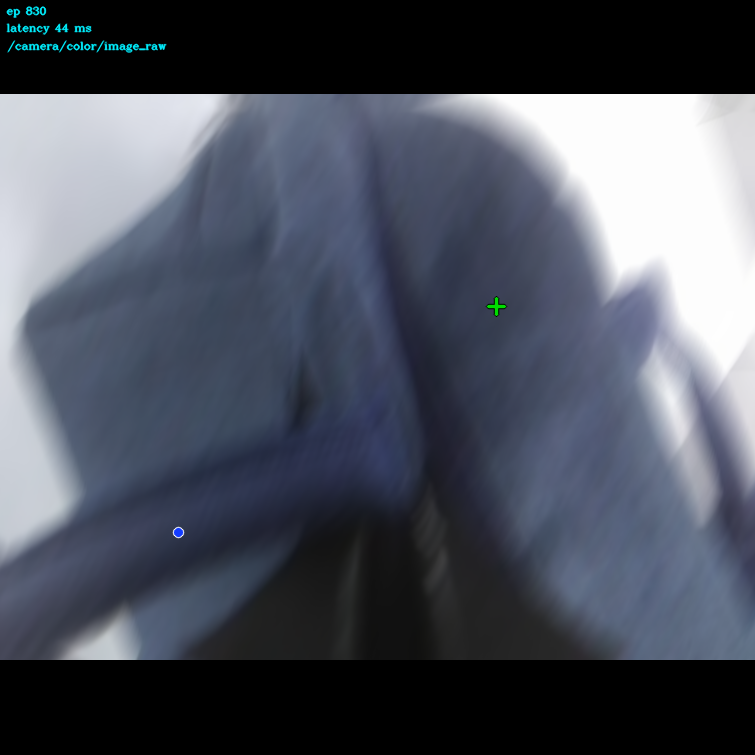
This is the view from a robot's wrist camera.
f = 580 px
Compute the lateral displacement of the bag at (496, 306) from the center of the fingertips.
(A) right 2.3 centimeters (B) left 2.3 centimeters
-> A
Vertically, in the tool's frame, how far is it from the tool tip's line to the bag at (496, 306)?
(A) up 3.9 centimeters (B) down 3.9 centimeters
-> A
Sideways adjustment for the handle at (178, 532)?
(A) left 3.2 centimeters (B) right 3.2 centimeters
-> A
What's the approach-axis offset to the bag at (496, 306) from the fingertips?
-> 1.8 centimeters.
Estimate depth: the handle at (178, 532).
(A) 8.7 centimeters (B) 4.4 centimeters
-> A
